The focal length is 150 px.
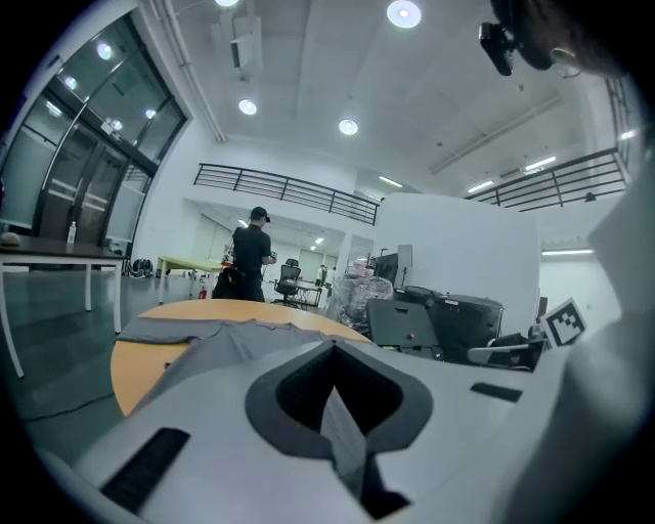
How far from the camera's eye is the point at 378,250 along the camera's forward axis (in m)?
4.275

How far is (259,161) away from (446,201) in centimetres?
525.3

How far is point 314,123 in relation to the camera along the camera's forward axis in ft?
12.437

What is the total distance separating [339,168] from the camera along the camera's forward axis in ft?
15.716

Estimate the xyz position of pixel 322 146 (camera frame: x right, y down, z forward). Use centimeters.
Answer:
(-26.8, -396.3, 450.0)

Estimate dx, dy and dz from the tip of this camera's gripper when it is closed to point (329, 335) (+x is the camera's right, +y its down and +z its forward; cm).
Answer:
(-1.6, 28.7, 58.6)

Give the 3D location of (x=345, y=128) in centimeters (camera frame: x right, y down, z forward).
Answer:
(39.8, -370.2, 341.8)

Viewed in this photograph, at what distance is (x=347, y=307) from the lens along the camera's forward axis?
1.454 m

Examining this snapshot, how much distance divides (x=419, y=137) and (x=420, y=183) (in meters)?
1.838

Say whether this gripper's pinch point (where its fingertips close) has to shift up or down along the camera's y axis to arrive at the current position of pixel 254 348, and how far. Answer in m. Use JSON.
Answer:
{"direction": "down", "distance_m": 0.222}

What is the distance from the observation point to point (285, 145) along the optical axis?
14.278 ft

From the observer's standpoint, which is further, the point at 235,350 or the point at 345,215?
the point at 345,215

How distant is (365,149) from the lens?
458.7 cm

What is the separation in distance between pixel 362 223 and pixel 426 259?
255.6cm

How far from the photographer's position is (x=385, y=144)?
443.9 cm

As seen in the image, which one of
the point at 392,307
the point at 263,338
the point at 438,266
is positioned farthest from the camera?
the point at 438,266

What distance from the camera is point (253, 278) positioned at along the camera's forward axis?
58.49 inches

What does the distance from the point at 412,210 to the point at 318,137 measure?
151.10 inches

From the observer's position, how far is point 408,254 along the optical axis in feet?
7.901

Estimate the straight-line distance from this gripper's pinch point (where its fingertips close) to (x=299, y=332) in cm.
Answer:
61.4

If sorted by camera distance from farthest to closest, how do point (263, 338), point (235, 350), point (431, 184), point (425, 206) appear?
1. point (431, 184)
2. point (425, 206)
3. point (263, 338)
4. point (235, 350)

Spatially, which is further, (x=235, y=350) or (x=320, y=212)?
(x=320, y=212)

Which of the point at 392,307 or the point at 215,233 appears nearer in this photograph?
the point at 392,307

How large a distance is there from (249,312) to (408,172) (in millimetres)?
6774

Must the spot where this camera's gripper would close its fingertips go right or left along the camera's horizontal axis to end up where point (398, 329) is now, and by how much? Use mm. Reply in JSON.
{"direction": "right", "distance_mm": 409}

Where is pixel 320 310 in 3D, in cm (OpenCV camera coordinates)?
(-26.7, 126.5, 405.4)

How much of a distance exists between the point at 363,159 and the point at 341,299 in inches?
208.89
